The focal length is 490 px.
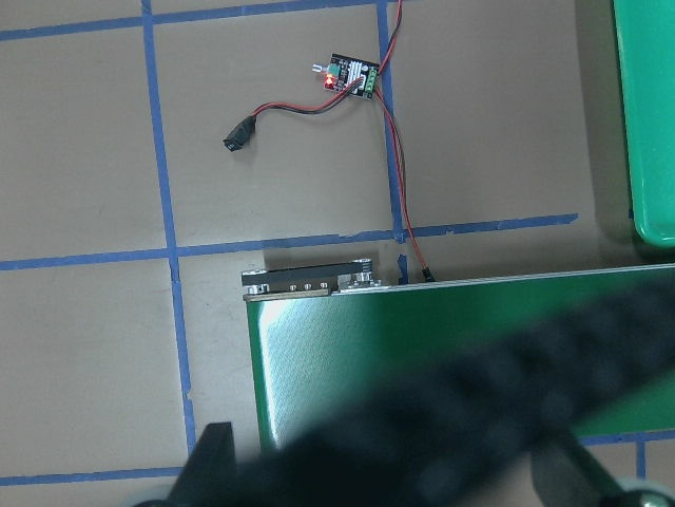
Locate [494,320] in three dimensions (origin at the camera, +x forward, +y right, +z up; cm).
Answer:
(44.1, 13.9, -5.9)

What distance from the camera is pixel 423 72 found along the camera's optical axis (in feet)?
1.629

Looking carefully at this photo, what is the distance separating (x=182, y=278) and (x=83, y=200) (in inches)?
5.18

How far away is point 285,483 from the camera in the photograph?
0.401 ft

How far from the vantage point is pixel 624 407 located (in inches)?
17.51

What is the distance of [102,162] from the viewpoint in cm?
50.9

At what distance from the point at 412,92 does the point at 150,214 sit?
0.982 feet

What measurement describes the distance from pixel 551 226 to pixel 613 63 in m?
0.174

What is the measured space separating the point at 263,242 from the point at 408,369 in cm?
19.6

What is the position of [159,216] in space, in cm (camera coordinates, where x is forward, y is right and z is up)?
(51.1, -18.9, 4.1)

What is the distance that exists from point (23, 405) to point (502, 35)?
0.637 meters

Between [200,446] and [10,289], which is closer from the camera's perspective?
[200,446]

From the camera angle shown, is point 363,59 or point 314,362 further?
point 363,59

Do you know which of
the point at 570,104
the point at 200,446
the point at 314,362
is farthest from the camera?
the point at 570,104

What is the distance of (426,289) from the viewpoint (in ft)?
1.446

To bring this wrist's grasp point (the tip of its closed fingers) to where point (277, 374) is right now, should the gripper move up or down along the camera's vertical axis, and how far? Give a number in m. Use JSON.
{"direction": "down", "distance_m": 0.052}

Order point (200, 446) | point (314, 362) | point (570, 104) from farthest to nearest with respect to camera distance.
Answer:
1. point (570, 104)
2. point (314, 362)
3. point (200, 446)

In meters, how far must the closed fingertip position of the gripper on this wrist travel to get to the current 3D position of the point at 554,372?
0.065

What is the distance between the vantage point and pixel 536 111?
1.631 ft

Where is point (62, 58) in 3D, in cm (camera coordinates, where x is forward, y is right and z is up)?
(50.3, -28.6, 20.3)

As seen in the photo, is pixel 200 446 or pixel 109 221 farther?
pixel 109 221

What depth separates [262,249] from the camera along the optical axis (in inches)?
20.14

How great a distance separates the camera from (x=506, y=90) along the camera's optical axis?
49.6 centimetres

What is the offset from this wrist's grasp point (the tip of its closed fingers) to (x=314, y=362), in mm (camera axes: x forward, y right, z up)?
(288, -36, -41)

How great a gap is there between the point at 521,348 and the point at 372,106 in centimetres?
37.7

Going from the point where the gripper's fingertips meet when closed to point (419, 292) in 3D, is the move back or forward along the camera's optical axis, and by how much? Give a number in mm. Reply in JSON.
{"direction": "forward", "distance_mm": 281}

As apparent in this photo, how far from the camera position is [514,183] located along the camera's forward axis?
19.78 inches
